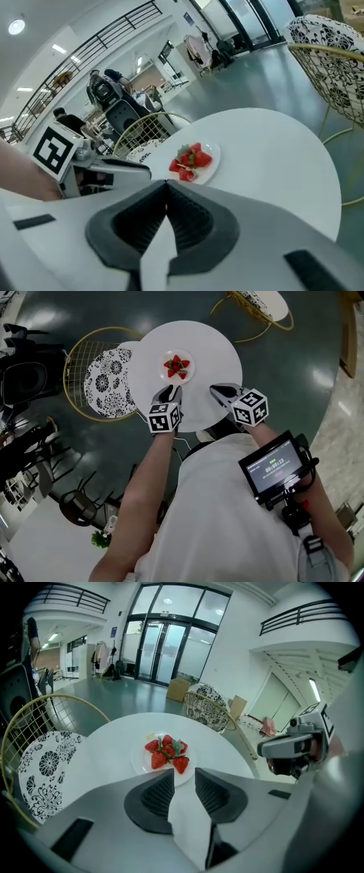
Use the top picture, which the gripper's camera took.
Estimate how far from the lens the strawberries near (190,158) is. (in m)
0.272

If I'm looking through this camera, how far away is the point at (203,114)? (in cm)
215.5

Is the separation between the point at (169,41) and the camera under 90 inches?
no

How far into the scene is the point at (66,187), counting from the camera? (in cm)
12.5

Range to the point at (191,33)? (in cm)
291.5

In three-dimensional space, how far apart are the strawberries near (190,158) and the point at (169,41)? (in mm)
5254

